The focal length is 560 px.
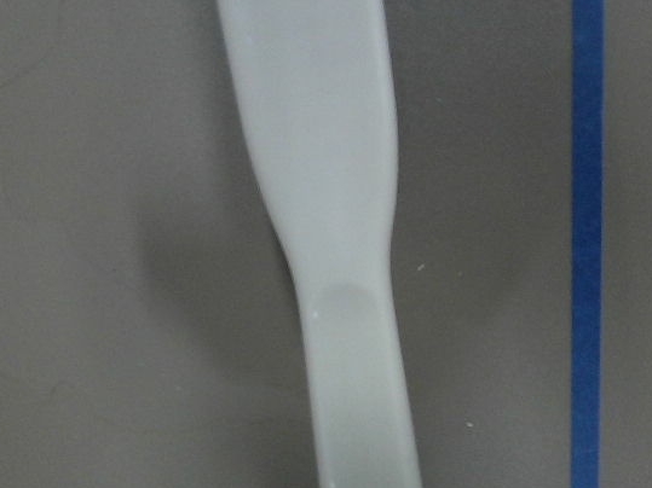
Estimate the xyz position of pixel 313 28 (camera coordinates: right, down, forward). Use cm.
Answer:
(-0.3, -5.5, 14.2)

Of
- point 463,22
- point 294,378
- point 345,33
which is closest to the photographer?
point 345,33

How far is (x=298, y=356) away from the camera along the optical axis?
197 millimetres

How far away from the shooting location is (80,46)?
183mm

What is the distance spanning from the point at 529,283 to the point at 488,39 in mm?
82

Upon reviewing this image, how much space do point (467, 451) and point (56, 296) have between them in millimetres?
156

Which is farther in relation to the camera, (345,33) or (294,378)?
(294,378)

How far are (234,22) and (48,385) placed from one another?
0.474 ft

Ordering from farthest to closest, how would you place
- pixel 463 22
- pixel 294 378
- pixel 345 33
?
pixel 294 378, pixel 463 22, pixel 345 33

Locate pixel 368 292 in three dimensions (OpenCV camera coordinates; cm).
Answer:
(1.1, 1.3, 14.9)

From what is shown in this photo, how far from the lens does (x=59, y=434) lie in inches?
8.11

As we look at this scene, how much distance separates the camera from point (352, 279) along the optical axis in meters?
0.149

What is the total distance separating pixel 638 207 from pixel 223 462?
0.170 metres

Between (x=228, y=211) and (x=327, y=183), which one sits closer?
(x=327, y=183)

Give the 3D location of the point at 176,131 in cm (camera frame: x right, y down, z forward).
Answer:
(-5.0, -3.8, 18.6)

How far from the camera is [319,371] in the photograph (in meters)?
0.150

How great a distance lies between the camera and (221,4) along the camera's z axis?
14.9 centimetres

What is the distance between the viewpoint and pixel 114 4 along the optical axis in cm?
18.0

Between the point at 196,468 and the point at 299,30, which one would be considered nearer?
the point at 299,30

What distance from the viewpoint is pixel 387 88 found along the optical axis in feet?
0.478

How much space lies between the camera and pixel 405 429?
0.484 ft

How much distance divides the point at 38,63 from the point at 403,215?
13.1 centimetres

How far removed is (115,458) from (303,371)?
0.077 m
